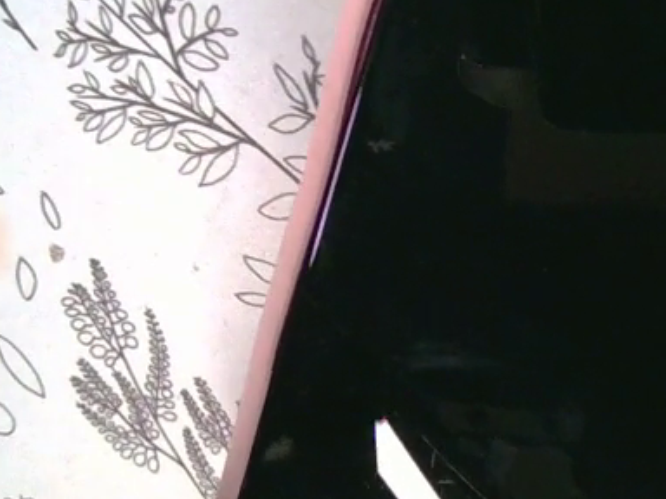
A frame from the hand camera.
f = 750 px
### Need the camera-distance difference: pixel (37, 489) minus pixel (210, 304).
21 mm, approximately.

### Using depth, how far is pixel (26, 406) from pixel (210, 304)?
Best guess: 39 mm.

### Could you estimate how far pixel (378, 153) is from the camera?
Somewhere near 95 mm.

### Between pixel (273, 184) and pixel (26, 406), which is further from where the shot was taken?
Pixel (26, 406).

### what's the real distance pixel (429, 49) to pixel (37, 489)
About 97 mm.

